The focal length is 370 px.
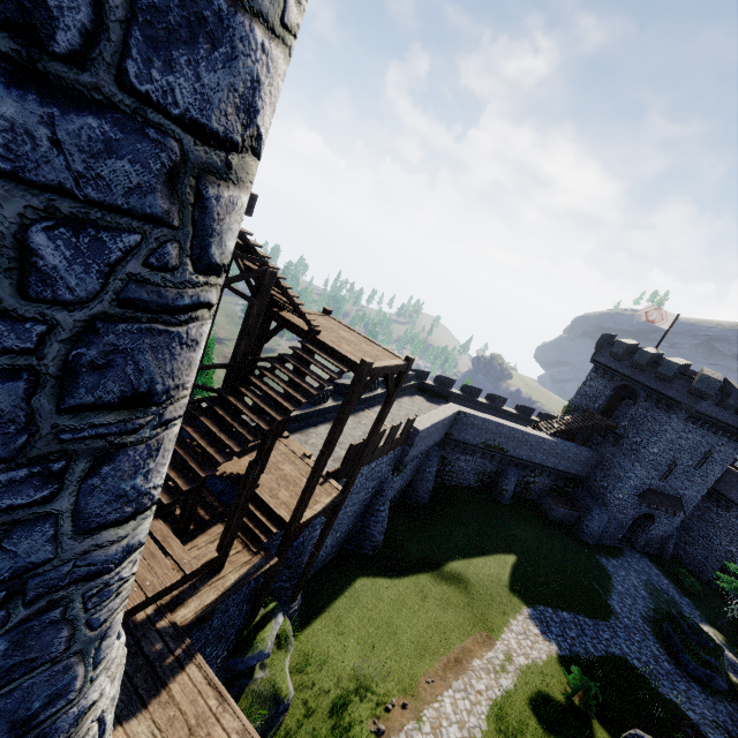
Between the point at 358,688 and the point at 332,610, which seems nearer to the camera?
the point at 358,688

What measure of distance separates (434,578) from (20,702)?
79.1ft

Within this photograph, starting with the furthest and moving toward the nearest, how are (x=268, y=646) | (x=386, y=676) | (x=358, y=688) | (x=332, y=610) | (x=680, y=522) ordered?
(x=680, y=522)
(x=332, y=610)
(x=386, y=676)
(x=358, y=688)
(x=268, y=646)

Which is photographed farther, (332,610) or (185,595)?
(332,610)

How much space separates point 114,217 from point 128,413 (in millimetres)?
1069

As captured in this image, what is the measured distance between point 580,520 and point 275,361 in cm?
3529

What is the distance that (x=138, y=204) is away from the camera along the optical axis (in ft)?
5.25

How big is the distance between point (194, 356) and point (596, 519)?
39.5 m

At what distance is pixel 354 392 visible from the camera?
1015 centimetres

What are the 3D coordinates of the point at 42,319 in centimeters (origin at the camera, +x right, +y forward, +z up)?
(-136, 153, 20)

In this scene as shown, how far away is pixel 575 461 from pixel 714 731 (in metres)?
18.8

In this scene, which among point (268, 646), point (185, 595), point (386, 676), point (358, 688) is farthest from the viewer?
point (386, 676)

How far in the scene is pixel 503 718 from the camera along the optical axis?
15344 millimetres

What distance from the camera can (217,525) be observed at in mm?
11469

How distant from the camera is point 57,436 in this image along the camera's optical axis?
1.82 metres

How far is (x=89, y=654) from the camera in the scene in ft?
9.43

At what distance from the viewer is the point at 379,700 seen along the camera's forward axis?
14797 millimetres

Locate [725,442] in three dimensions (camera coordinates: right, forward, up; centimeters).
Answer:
(3131, 3238, -642)

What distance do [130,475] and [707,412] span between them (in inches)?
1565

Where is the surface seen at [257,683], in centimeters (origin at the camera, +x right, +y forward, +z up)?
(-387, 1284, -1093)

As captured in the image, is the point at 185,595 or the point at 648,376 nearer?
the point at 185,595

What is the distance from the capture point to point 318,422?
2000 centimetres

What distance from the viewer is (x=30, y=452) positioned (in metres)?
1.76
